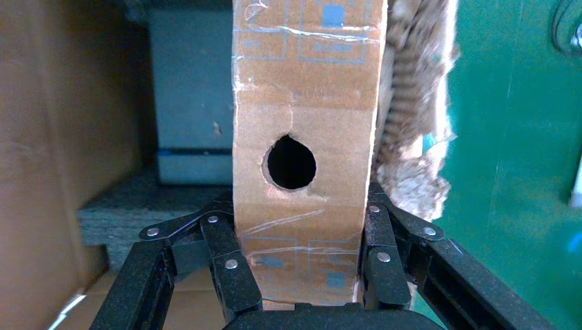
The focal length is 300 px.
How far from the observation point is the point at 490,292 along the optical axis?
0.08 m

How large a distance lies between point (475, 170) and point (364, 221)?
340 millimetres

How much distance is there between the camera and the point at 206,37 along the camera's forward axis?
32.2cm

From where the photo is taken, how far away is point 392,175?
0.21m

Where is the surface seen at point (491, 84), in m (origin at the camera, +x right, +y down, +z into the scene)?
(0.233, -0.098, 0.348)

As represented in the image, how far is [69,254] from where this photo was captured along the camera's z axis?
0.937 feet

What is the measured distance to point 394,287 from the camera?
0.08m

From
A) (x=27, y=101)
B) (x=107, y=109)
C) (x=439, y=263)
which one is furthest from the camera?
(x=107, y=109)

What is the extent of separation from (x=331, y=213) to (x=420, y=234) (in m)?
0.03

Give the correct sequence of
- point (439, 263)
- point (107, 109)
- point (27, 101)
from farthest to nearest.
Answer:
point (107, 109) > point (27, 101) > point (439, 263)

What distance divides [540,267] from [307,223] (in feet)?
1.66

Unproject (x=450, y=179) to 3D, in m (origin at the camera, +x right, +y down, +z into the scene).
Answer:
(0.203, 0.014, 0.383)

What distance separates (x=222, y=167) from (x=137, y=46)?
0.586 feet

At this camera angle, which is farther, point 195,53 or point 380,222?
point 195,53

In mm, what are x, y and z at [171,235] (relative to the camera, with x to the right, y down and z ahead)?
(-42, 24, 105)

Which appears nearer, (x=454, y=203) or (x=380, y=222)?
(x=380, y=222)

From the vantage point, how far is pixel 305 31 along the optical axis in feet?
0.30

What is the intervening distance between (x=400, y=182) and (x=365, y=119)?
120mm

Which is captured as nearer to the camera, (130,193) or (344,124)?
(344,124)

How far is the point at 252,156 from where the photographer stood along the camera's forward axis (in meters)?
0.10

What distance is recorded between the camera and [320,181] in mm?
105

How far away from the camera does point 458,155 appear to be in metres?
0.37

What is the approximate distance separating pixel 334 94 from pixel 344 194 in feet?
0.11
